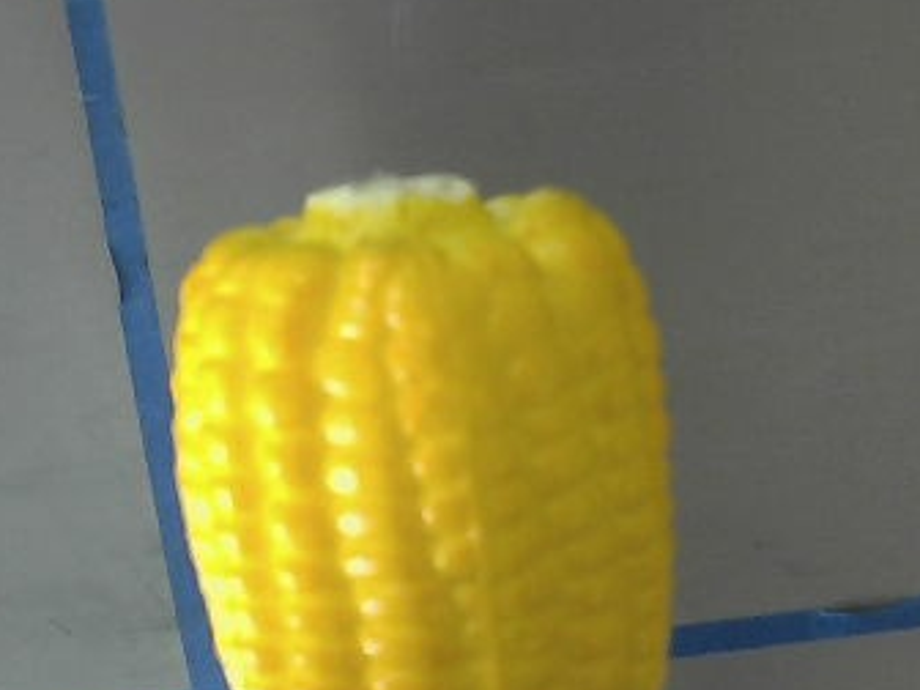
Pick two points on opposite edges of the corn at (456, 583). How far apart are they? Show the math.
Physical span ≈ 4.5 cm
Edge pixels: (203, 583), (669, 583)
Span in the image = 669 - 203 = 466 px
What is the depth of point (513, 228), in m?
0.121
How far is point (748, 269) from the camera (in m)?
0.341
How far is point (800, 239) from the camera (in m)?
0.339
